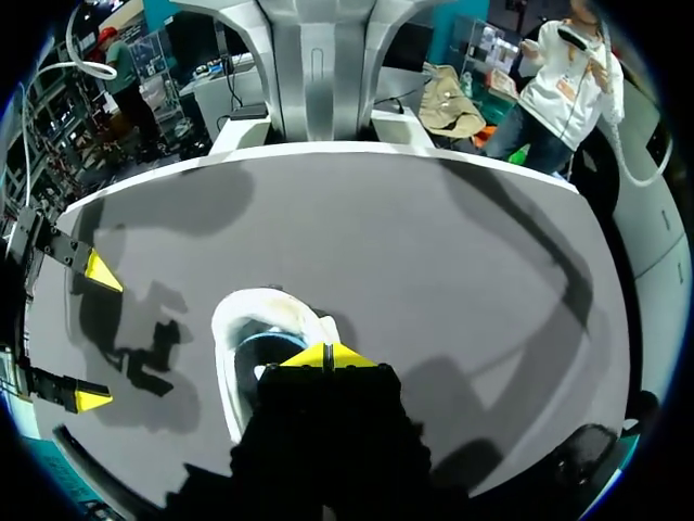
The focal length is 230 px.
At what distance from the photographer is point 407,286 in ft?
0.78

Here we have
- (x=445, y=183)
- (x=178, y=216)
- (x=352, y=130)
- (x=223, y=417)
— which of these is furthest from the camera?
(x=352, y=130)

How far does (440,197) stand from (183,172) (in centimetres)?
42.7

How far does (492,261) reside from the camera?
25.5 cm

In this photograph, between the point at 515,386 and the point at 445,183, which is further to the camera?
the point at 445,183

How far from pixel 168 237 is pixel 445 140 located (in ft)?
4.89

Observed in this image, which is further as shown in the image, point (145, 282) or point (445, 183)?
point (445, 183)

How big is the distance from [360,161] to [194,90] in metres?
1.00

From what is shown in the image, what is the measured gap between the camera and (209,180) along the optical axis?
11.97 inches

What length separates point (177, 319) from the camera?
0.675ft

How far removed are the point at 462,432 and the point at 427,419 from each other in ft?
0.16

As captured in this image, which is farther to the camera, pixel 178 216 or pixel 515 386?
pixel 178 216

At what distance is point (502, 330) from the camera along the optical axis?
212 millimetres

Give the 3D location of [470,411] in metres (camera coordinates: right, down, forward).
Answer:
(0.137, 0.159, 0.172)

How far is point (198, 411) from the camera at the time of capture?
16.3 centimetres

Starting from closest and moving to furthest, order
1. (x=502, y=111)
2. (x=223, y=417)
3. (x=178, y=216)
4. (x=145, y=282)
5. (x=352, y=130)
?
(x=223, y=417)
(x=145, y=282)
(x=178, y=216)
(x=352, y=130)
(x=502, y=111)

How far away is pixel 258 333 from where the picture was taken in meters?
0.12

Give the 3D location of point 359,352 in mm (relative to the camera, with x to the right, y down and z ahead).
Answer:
(19, 87, 204)

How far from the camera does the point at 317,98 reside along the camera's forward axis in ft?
1.57

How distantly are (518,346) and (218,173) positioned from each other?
0.49 metres

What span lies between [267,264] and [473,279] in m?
0.24

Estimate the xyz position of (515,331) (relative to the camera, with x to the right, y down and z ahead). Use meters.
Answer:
(0.217, 0.088, 0.211)

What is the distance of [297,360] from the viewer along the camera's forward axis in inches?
3.50
